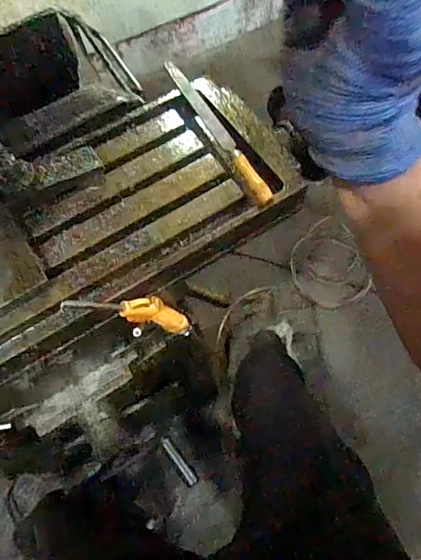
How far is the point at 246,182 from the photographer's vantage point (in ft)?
1.73

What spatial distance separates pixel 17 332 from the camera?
47.4 cm

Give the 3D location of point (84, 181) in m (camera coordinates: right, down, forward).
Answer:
(-0.164, -0.129, 0.554)

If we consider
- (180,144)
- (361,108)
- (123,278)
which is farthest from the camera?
(180,144)

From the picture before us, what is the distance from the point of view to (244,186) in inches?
20.88

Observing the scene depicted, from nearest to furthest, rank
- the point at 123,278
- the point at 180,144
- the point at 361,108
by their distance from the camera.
the point at 361,108, the point at 123,278, the point at 180,144

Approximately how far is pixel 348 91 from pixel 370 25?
29 millimetres

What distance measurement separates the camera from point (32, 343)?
18.60 inches

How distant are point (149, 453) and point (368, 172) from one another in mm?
556

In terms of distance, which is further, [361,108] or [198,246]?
[198,246]

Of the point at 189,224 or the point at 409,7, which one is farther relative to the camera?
the point at 189,224

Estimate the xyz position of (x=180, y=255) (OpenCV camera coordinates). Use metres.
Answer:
(-0.036, -0.030, 0.505)

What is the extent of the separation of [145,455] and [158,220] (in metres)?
0.35

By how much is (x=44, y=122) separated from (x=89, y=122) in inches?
2.25

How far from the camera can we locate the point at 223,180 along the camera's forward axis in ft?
1.78

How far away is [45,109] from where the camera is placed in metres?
0.56

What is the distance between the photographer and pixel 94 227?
523 mm

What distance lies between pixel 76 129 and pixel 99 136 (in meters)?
0.03

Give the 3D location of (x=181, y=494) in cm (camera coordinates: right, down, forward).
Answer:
(-4.2, 31.1, 61.8)

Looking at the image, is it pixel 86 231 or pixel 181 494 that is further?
pixel 181 494

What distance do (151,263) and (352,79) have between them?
0.38m

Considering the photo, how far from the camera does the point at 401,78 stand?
153 mm

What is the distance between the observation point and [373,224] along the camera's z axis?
0.768 ft
